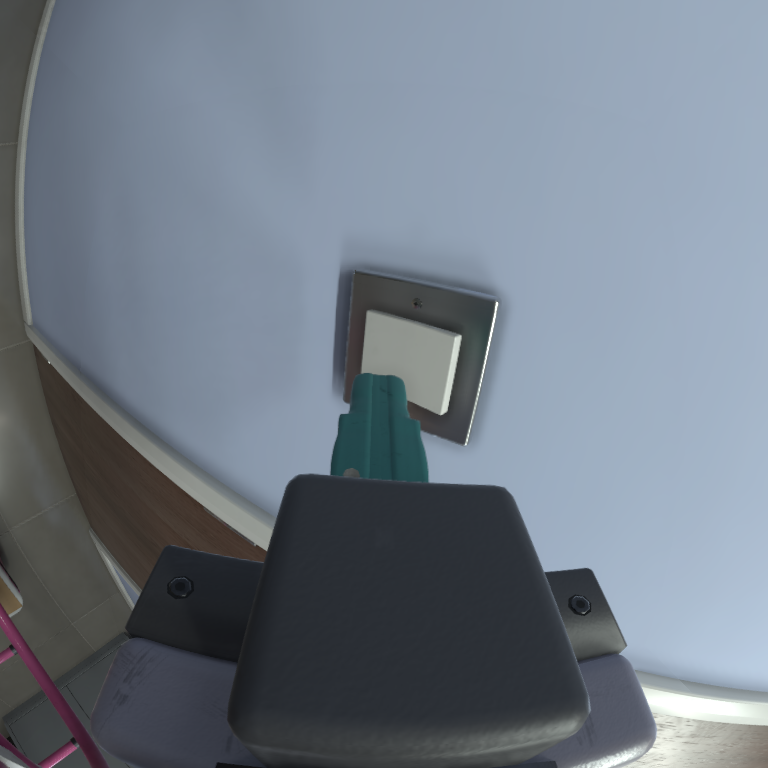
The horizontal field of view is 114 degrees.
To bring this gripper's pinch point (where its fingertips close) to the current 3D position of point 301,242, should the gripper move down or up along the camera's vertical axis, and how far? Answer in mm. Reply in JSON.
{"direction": "up", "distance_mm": 95}

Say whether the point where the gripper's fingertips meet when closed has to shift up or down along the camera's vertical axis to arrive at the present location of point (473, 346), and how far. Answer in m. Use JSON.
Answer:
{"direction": "up", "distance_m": 0.022}

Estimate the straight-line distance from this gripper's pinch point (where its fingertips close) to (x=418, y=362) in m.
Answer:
0.04

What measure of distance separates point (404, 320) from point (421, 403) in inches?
1.79

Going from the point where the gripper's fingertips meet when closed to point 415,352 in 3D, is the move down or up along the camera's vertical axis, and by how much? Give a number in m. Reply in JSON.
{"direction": "up", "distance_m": 0.020}

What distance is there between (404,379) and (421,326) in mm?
32

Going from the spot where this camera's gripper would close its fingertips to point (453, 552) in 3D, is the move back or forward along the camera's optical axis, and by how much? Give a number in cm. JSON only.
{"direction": "back", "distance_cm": 13.0}

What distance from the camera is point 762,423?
5.13 inches

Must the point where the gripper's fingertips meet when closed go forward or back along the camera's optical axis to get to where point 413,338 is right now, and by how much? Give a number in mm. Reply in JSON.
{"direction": "forward", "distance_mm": 32}

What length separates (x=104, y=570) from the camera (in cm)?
123.4

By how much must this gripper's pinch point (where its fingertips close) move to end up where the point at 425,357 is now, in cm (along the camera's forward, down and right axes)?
(3.0, -1.7, 2.4)

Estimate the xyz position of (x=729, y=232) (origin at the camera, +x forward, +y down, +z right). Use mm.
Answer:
(117, -70, 159)

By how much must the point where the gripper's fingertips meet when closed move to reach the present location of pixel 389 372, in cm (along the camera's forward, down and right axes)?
(4.7, -1.0, 0.6)

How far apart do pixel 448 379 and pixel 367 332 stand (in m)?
0.05

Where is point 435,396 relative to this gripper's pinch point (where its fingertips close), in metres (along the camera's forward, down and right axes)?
(0.032, 0.003, 0.030)

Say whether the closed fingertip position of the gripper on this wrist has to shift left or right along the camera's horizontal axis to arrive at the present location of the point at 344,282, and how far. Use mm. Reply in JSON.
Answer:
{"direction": "left", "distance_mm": 21}

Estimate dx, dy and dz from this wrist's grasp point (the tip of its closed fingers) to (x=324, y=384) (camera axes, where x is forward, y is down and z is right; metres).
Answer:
(0.095, -0.003, -0.038)

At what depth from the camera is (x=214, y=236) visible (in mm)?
274

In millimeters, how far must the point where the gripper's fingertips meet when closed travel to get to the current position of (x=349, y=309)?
84

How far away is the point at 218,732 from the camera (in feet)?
0.10
